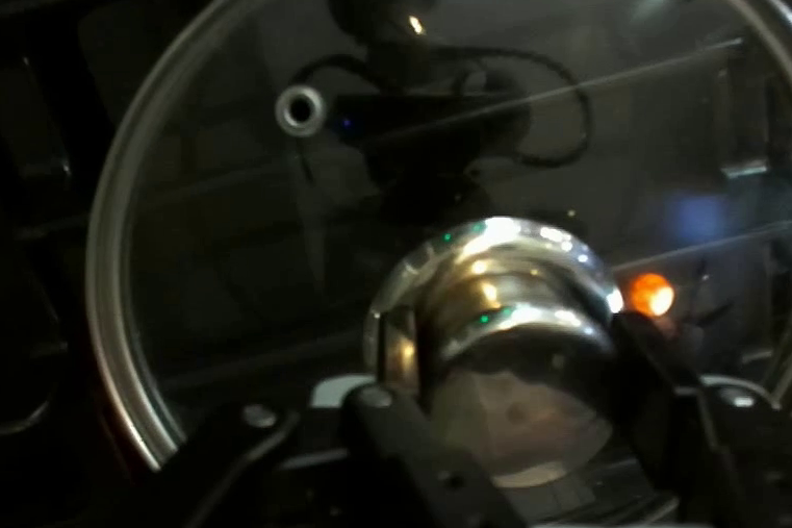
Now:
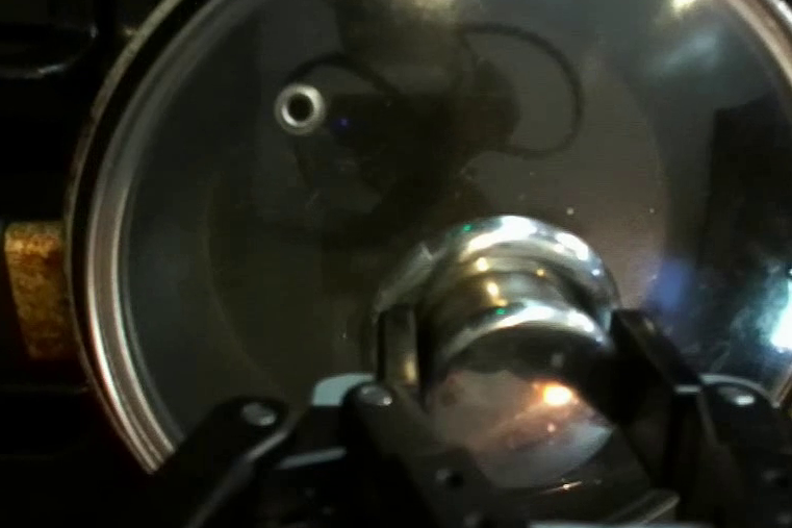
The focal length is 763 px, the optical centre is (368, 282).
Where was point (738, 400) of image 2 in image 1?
on the gripper
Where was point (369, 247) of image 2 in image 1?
moved
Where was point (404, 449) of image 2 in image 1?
on the gripper
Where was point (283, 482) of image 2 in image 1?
on the gripper
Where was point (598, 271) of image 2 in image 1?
moved
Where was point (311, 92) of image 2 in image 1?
moved
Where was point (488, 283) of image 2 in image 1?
moved
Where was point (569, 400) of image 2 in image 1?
moved
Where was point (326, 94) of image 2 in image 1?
moved
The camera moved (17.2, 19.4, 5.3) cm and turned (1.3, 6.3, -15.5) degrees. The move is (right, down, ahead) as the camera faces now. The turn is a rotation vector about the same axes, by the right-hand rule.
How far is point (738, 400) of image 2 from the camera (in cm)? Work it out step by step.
Match in image 1: it moves with the camera, so can't triangulate
Estimated depth ≈ 12.4 cm
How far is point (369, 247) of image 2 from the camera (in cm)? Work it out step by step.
Match in image 1: it moved, so can't triangulate
Estimated depth ≈ 19.0 cm
